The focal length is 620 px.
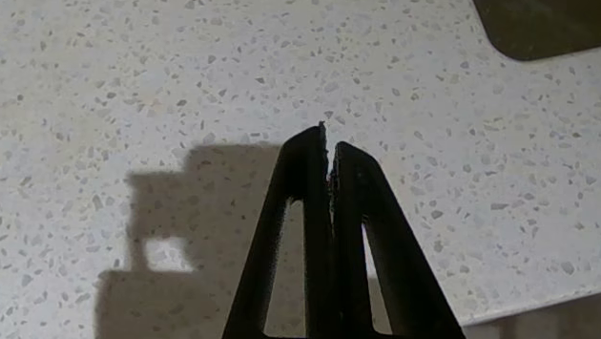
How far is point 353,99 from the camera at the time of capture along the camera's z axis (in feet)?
0.88

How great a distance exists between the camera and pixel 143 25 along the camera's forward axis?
27.4 cm

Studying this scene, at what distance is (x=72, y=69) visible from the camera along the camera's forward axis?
0.27 metres

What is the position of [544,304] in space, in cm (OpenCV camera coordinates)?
(9.5, 5.3, 24.8)

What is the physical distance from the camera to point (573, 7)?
290mm

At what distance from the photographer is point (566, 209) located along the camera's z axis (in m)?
0.26

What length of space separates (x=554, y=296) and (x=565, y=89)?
0.09 m

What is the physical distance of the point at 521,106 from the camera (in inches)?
10.69

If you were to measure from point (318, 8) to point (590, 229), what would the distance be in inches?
5.82

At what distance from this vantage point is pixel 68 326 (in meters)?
0.23

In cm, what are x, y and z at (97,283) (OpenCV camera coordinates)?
(-7.9, 4.4, 23.6)

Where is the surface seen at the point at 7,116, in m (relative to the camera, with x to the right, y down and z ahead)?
(-0.125, -0.023, 0.256)

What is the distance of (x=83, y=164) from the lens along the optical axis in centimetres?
25.1

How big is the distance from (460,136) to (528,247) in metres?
0.05

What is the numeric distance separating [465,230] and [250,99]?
10.3 centimetres

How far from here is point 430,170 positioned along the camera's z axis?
260 mm

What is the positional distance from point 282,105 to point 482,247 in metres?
0.10

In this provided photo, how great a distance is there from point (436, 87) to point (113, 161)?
0.14 metres
